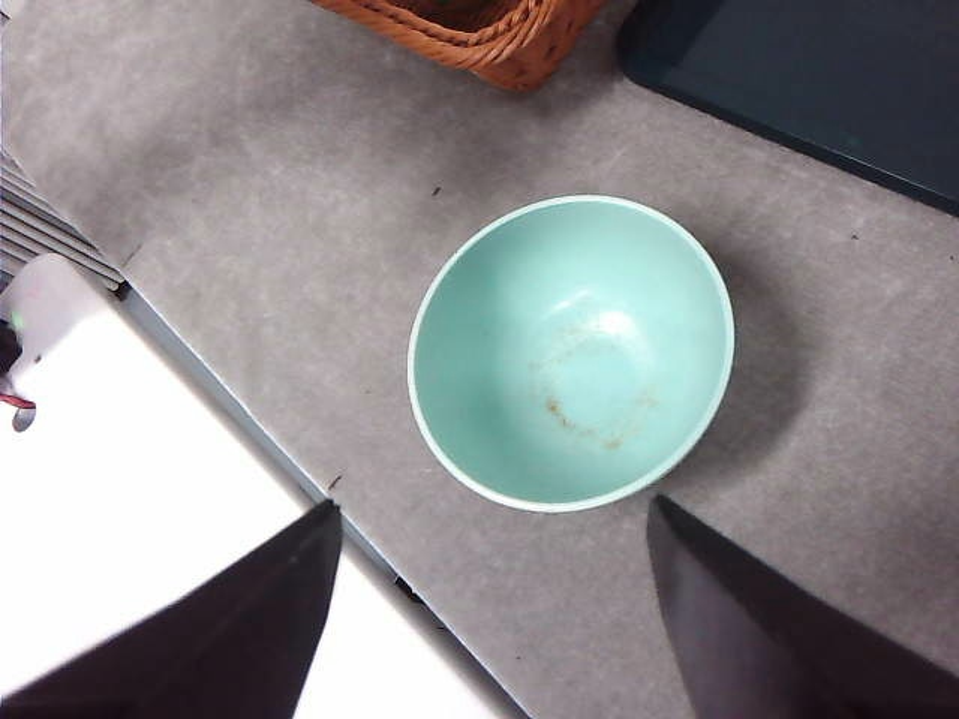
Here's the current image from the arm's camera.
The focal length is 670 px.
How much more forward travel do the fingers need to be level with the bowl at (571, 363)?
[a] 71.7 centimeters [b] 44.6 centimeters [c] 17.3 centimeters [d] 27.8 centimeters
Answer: [c]
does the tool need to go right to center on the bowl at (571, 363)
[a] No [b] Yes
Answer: [b]
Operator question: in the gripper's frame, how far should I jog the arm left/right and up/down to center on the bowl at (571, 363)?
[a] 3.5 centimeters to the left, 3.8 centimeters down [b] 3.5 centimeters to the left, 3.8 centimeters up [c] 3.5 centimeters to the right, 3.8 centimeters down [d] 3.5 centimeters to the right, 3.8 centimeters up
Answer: [c]
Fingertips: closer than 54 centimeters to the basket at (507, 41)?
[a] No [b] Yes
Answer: [b]
